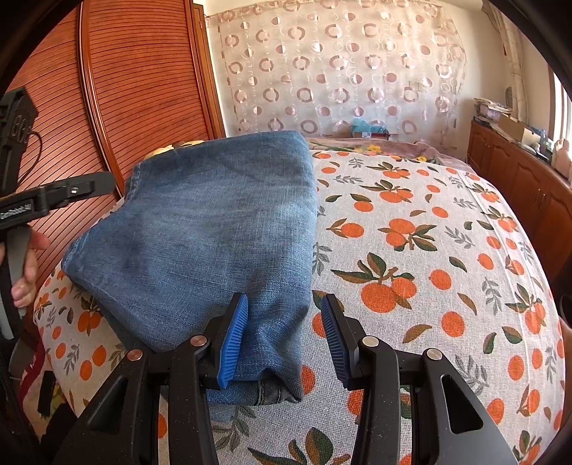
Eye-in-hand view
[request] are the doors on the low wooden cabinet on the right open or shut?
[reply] Shut
[request] So how far away from us is the spot at column 181, row 416 in this picture?
[reply] 43 millimetres
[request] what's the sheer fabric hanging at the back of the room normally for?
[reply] It's a curtain, used to cover a window for privacy and to soften the light.
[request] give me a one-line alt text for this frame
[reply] Wrist-camera view of black gripper jaws over a piece of blue denim on a fruit-patterned cloth.
